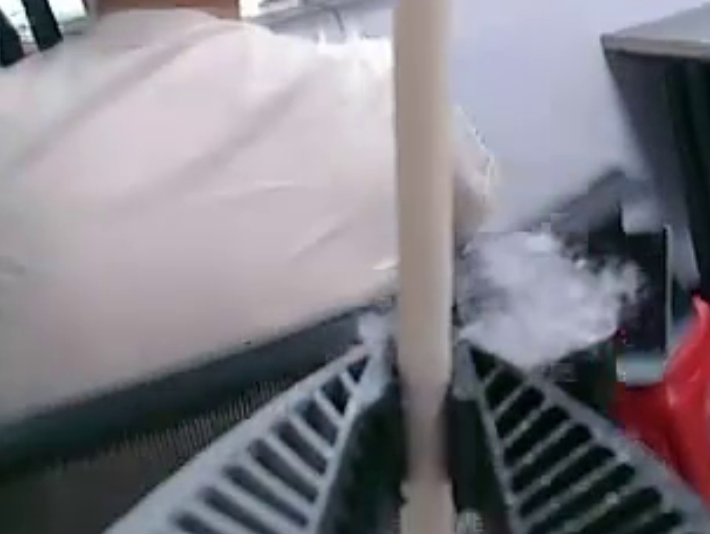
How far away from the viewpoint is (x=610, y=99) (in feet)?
7.895

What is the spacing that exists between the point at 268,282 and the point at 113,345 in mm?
110

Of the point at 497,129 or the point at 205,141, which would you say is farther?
the point at 497,129

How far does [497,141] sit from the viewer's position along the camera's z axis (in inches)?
92.71

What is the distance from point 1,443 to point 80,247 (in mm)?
222

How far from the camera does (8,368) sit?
765 millimetres

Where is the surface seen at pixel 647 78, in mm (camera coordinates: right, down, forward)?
(691, -444, 2422)

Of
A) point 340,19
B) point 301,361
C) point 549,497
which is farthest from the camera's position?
point 340,19

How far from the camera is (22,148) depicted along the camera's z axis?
2.474ft

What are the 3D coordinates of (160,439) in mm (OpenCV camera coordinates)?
(-100, 88, 579)

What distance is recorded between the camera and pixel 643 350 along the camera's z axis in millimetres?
1400

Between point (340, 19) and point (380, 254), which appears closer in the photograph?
point (380, 254)

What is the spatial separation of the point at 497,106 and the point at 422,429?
2264 millimetres

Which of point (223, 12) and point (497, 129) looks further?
point (497, 129)

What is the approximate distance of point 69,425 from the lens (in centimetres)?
54.7

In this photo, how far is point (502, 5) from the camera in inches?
90.72

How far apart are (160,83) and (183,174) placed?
0.232ft

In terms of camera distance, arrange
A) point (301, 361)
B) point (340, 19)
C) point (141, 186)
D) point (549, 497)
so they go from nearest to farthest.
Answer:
point (549, 497) → point (301, 361) → point (141, 186) → point (340, 19)

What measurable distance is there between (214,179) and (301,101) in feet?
0.285

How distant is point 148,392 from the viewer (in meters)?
0.552

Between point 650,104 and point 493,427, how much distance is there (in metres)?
2.453

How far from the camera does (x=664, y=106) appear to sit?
2.445 metres

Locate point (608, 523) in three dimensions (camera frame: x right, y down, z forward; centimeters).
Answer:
(2.3, 2.3, 9.7)
